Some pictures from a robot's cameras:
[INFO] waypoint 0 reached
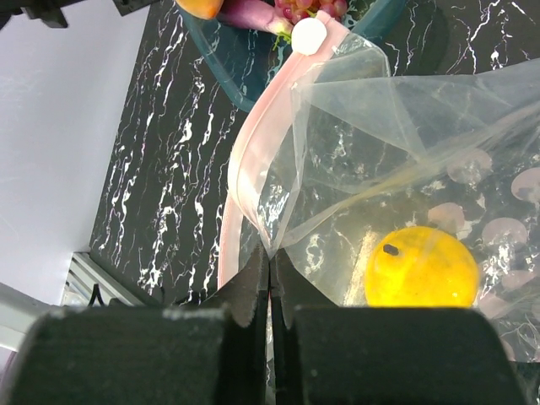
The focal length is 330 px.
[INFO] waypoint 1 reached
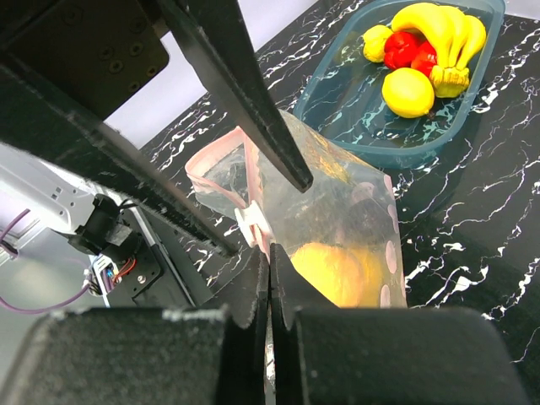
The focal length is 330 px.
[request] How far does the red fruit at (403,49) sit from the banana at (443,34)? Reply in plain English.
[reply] Around 3.2 inches.
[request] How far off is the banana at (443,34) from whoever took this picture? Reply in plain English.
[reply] Maybe 18.6 inches.
